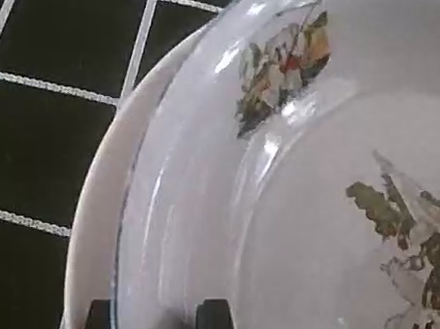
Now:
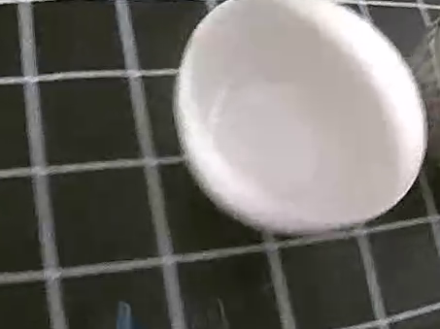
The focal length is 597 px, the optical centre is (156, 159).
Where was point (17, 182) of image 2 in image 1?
out of view
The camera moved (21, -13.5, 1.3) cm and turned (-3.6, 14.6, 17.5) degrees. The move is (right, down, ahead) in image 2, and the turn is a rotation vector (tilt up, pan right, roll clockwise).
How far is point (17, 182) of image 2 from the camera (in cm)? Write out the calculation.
Match in image 1: out of view, so can't triangulate
Depth by eye ≈ 27.0 cm
